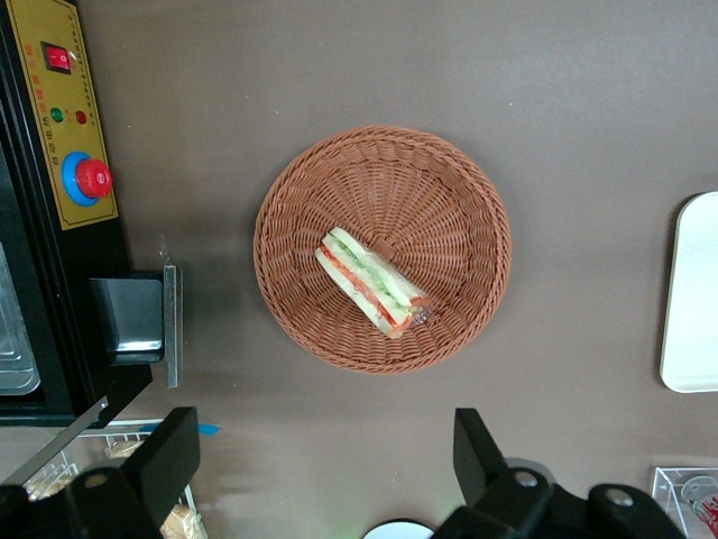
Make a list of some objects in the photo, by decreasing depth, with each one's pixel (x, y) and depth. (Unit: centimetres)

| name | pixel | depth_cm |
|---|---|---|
| white wire basket | [92, 446] | 67.9 |
| wrapped bread | [39, 487] | 65.0 |
| white wire basket | [668, 482] | 62.8 |
| white rectangular tray | [689, 363] | 56.2 |
| brown wicker basket | [410, 195] | 51.3 |
| black toaster oven | [79, 328] | 46.7 |
| wrapped sandwich | [393, 303] | 45.1 |

